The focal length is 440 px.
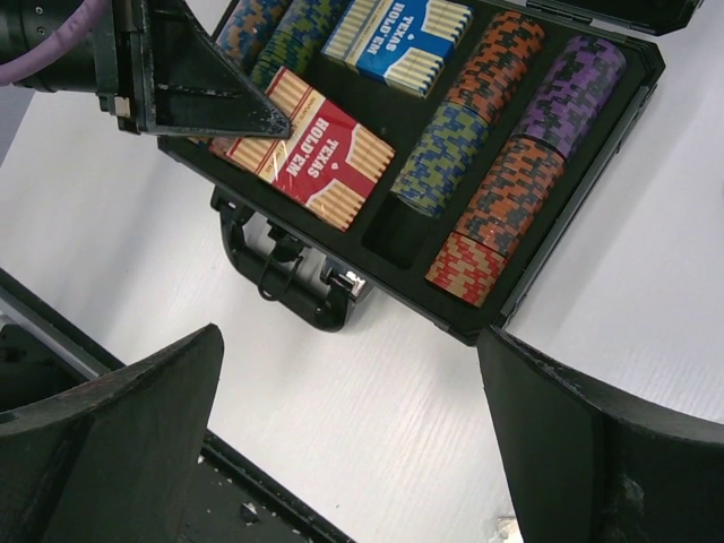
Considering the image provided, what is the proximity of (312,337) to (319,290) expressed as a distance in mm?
41

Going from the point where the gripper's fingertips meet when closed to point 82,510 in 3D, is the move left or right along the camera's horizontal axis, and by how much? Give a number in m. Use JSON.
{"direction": "left", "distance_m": 0.042}

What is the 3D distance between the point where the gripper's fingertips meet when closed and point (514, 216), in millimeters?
151

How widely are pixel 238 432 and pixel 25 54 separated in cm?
29.4

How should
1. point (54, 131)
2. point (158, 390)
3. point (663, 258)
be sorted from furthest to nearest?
1. point (54, 131)
2. point (663, 258)
3. point (158, 390)

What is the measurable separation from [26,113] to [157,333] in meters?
0.363

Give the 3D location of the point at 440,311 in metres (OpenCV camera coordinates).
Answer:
(0.049, 0.023, 0.275)

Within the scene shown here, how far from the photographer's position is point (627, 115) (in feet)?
0.836

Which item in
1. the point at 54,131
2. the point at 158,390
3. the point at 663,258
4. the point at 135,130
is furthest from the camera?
the point at 54,131

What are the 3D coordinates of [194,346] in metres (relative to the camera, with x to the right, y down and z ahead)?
(-0.046, 0.020, 0.122)

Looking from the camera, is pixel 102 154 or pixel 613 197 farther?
pixel 102 154

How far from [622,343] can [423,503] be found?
0.570 ft

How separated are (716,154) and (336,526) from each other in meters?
0.366

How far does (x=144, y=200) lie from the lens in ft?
1.481

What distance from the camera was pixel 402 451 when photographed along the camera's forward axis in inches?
12.70

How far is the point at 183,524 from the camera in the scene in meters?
0.374

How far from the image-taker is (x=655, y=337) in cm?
27.6

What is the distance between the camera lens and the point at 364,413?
337 millimetres

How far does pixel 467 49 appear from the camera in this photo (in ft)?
0.966

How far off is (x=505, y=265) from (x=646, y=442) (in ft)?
0.683

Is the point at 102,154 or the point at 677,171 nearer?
the point at 677,171

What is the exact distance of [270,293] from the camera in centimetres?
35.9

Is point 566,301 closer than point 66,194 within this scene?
Yes

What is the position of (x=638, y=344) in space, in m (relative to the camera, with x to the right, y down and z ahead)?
(0.176, 0.044, 0.279)

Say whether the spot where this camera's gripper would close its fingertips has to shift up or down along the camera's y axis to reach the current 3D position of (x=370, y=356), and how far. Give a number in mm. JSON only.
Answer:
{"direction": "down", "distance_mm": 43}

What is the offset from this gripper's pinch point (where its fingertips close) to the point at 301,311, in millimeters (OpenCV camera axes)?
(-44, 8, 200)

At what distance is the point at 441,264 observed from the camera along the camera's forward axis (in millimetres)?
267
